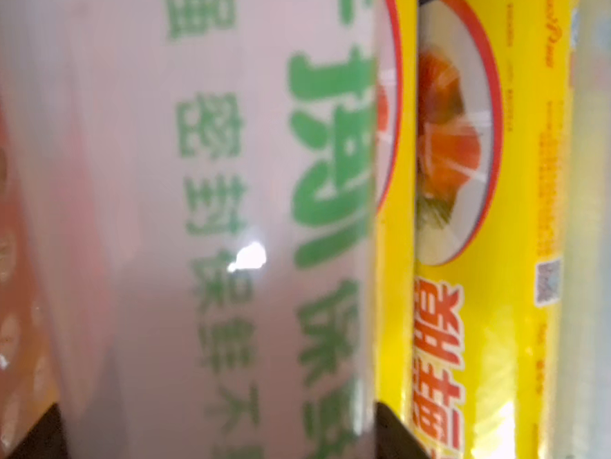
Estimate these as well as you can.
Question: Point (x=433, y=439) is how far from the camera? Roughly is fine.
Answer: Maybe 0.15 m.

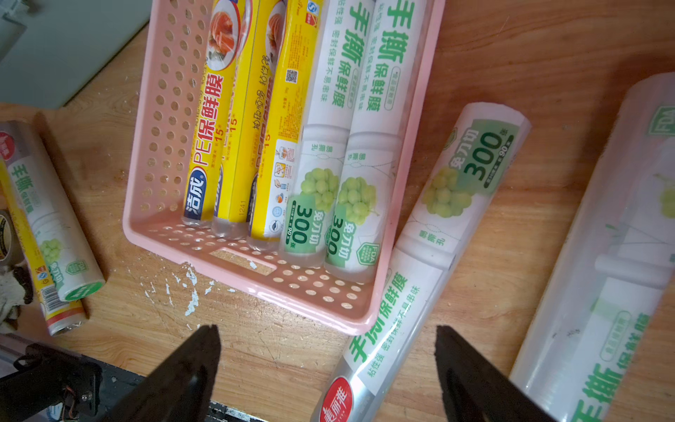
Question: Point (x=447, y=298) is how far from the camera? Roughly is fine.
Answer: Maybe 0.22 m.

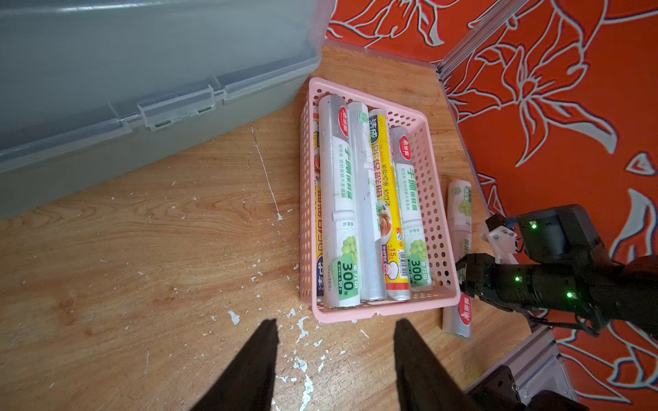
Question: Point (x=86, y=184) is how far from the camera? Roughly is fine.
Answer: Maybe 0.26 m.

